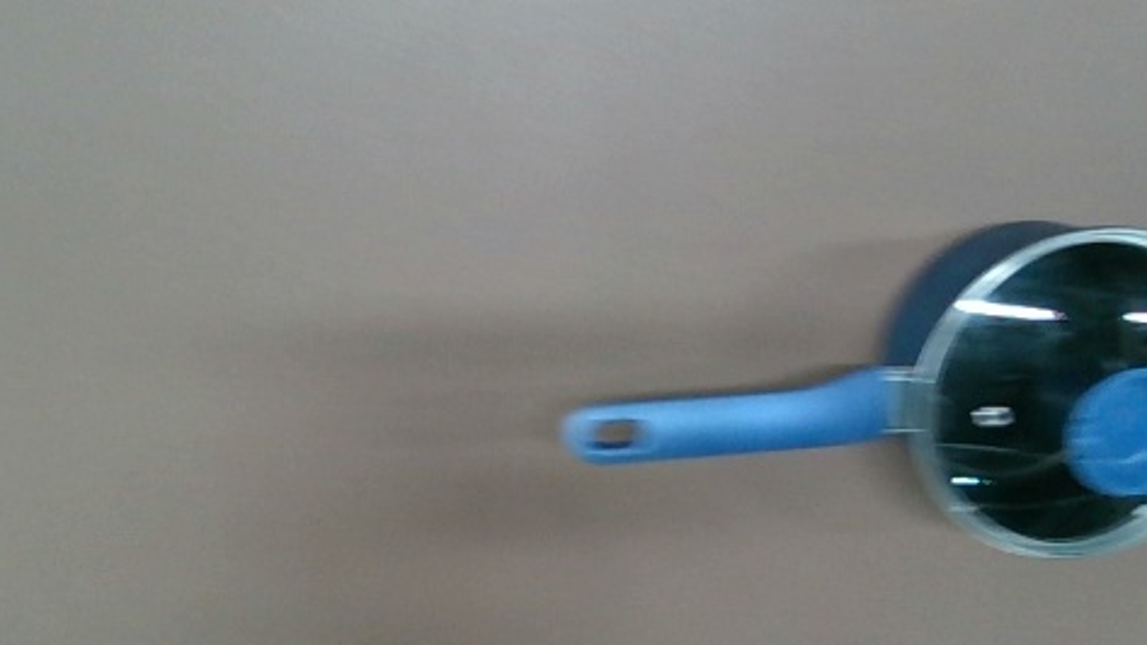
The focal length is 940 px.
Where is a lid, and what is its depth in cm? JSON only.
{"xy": [1087, 377], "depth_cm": 45.8}
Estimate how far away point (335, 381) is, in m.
0.536
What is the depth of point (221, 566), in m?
0.564
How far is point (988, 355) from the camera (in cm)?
45.8
